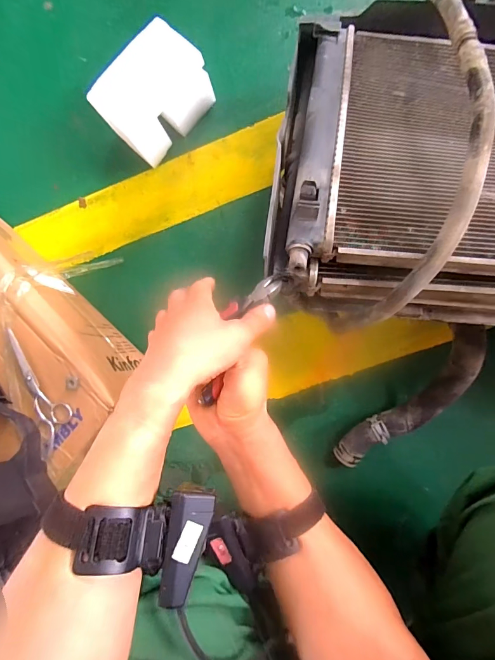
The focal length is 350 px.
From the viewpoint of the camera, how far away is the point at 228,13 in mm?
647

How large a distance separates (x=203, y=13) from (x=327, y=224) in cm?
58.9

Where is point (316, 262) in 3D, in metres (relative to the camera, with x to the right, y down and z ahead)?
(0.072, -0.070, 0.368)

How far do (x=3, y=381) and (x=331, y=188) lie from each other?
0.449m

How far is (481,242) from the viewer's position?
33.9cm

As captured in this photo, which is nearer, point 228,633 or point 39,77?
point 228,633

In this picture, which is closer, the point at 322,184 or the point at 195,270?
the point at 322,184

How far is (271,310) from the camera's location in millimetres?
339

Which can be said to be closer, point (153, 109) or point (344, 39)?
point (344, 39)

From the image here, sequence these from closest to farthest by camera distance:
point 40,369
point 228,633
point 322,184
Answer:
1. point 228,633
2. point 322,184
3. point 40,369

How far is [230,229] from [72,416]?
1.278 ft

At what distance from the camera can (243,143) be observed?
24.35 inches

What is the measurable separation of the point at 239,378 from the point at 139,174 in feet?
1.668

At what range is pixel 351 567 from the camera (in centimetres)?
30.5

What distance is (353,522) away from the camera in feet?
1.788

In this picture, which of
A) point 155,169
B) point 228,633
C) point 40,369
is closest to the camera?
point 228,633

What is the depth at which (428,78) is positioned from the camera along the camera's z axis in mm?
453

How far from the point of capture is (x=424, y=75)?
456mm

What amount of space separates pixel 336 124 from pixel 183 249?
0.328m

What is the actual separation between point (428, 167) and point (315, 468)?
0.452m

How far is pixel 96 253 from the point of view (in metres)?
0.651

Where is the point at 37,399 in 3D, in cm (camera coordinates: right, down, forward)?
(-25.2, 8.3, 42.4)

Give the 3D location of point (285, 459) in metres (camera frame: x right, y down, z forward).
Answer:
(0.034, 0.117, 0.320)
